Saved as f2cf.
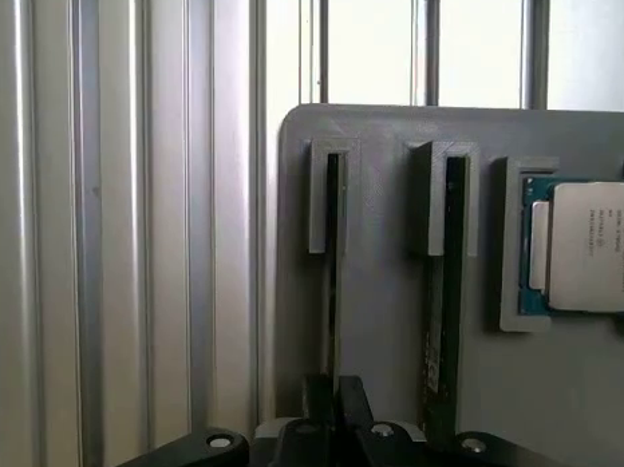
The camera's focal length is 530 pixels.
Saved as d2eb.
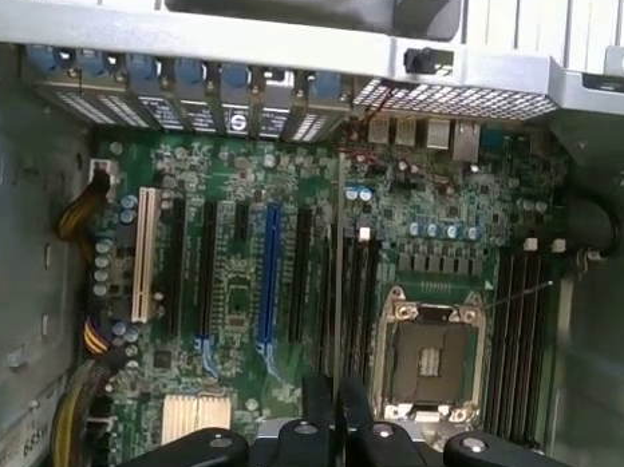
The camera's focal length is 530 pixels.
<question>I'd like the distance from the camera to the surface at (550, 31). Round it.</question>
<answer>About 16 in.</answer>
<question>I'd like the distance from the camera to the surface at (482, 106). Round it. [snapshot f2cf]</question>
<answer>About 8 in.</answer>
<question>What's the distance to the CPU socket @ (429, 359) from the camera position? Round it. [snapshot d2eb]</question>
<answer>About 15 in.</answer>
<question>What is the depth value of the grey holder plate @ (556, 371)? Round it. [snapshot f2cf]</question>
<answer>About 7 in.</answer>
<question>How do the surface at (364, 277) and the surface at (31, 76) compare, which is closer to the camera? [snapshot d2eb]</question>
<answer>The surface at (31, 76).</answer>
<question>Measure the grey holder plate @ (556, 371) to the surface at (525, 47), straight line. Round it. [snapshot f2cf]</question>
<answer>About 5 in.</answer>
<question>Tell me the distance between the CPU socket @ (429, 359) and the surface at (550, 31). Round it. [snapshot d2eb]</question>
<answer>About 10 in.</answer>
